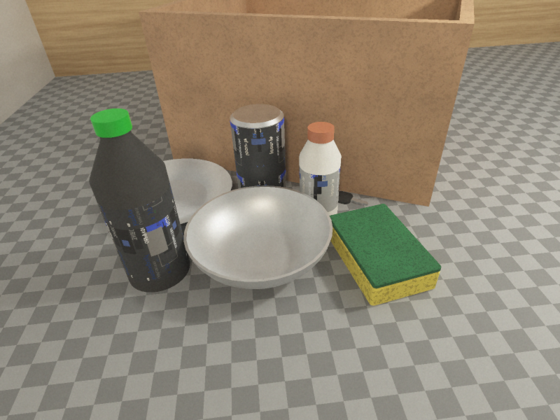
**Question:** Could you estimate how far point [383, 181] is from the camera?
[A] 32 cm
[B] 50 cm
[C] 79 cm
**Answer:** B

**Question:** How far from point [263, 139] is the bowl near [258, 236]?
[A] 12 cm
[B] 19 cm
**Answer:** A

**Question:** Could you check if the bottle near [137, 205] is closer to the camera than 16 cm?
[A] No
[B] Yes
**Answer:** A

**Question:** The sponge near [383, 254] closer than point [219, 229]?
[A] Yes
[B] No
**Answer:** A

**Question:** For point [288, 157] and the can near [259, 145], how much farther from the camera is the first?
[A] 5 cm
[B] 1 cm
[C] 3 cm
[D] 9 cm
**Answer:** D

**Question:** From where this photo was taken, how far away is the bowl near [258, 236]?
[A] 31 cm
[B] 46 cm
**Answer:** B

